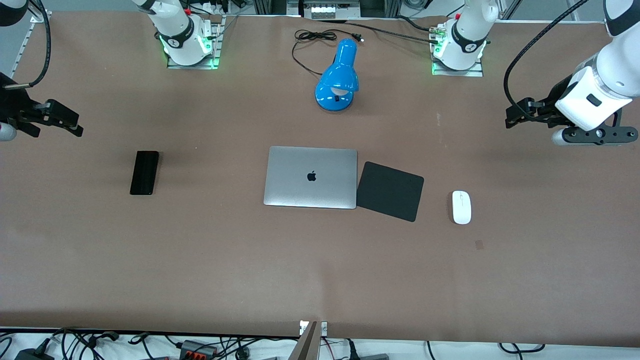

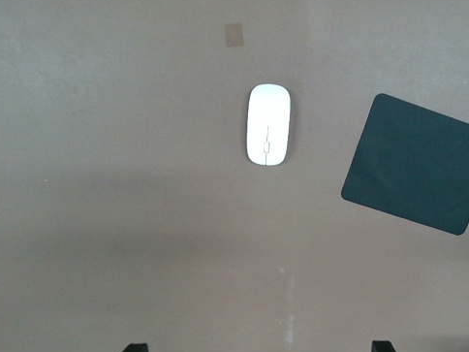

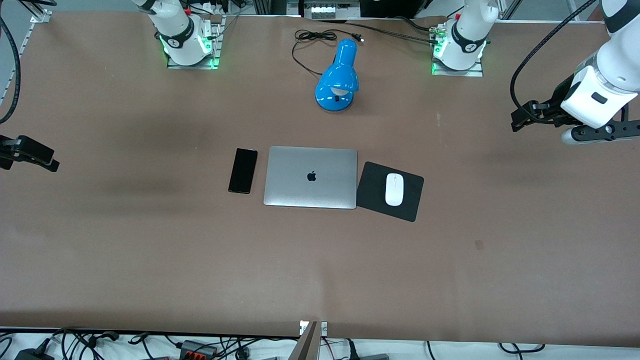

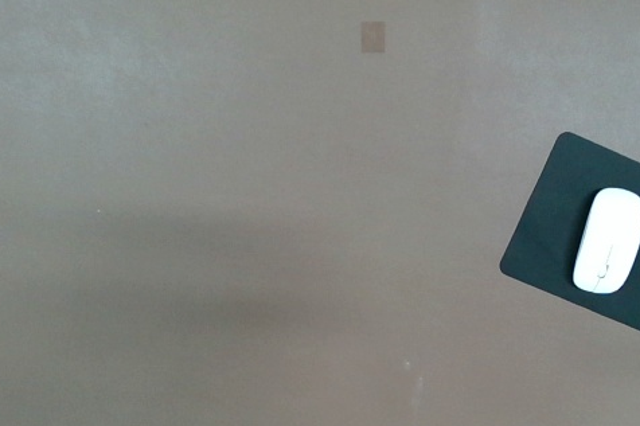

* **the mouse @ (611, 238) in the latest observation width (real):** 60 mm.
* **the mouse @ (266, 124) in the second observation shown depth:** 523 mm.
